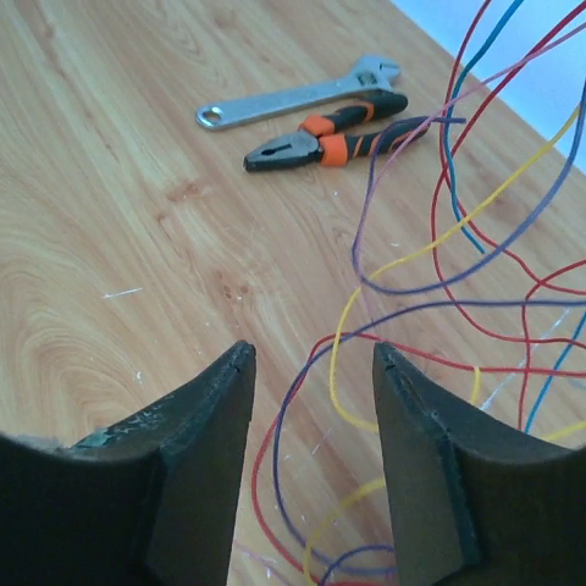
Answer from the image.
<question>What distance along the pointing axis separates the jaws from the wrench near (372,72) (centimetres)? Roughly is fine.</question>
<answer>Approximately 41 cm.</answer>
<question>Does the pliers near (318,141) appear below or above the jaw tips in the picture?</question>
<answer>The pliers near (318,141) appears above the jaw tips in the picture.</answer>
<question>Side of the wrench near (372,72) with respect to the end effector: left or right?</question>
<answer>From what I can see, right.</answer>
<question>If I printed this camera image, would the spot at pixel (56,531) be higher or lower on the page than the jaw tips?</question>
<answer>In the camera image, the spot at pixel (56,531) appears lower than the jaw tips.</answer>
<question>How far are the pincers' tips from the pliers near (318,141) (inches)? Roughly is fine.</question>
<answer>About 11 in from the pliers near (318,141).</answer>
